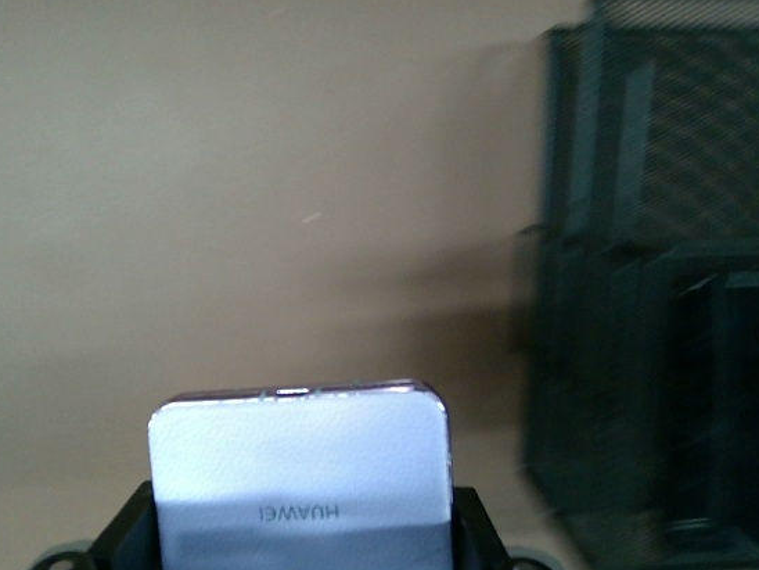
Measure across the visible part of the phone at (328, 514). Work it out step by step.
Actual size: about 7.1 cm
Edge pixels: (159, 524), (450, 507)
Size in pixels = sqrt((450 - 159)^2 + (524 - 507)^2) = 291 px
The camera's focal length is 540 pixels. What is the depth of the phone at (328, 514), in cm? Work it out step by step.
Depth = focal length * actual size / size in pixels = 540 * 7.1 / 291 = 13.2 cm
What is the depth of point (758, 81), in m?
0.370
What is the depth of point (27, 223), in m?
0.374
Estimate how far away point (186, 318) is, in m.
0.391
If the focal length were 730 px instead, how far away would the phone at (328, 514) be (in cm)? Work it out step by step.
Depth = focal length * actual size / size in pixels = 730 * 7.1 / 291 = 17.8 cm
